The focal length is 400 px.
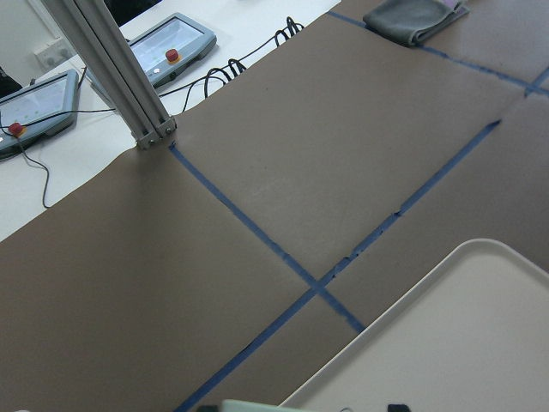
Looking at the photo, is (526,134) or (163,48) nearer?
(526,134)

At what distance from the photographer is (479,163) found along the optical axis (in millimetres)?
481

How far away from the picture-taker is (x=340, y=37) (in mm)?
708

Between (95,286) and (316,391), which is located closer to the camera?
(316,391)

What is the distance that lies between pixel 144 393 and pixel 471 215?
0.397 meters

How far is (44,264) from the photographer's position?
1.808ft

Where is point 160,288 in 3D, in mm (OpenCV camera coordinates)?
(-138, 97, 482)

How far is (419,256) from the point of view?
42.8 centimetres

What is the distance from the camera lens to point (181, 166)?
603 millimetres

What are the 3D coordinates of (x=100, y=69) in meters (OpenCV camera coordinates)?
(-0.235, -0.187, 0.538)

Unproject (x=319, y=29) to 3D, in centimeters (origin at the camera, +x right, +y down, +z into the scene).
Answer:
(8.3, -33.1, 73.9)

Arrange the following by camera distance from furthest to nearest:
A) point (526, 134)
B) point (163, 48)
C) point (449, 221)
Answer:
point (163, 48) → point (526, 134) → point (449, 221)

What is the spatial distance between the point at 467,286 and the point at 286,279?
0.186 metres

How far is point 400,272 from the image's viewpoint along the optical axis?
42.2 centimetres

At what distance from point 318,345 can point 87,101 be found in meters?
0.886

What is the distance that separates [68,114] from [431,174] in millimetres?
824

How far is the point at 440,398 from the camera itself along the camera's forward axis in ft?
1.127

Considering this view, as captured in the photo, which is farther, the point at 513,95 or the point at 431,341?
the point at 513,95

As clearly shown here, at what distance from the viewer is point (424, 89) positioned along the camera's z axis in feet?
1.904

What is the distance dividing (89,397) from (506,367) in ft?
1.341

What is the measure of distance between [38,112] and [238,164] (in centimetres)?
66.5

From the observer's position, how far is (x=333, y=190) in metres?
0.509

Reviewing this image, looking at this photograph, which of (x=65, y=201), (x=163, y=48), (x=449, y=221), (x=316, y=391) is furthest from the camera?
(x=163, y=48)
